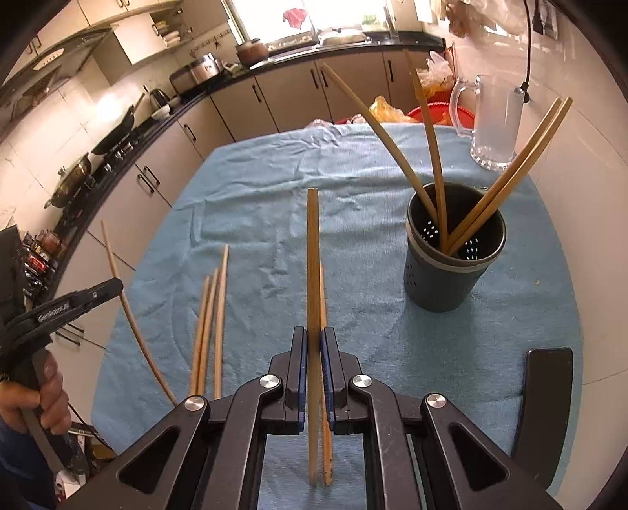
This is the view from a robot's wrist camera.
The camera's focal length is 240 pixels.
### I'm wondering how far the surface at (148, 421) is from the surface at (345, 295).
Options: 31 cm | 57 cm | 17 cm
31 cm

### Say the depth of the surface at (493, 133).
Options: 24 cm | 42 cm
24 cm

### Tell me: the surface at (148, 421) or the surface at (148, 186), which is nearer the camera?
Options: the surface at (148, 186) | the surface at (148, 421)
the surface at (148, 421)

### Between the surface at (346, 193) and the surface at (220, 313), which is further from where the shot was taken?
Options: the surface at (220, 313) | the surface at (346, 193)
the surface at (346, 193)

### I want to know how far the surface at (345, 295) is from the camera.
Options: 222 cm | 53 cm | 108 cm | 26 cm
26 cm

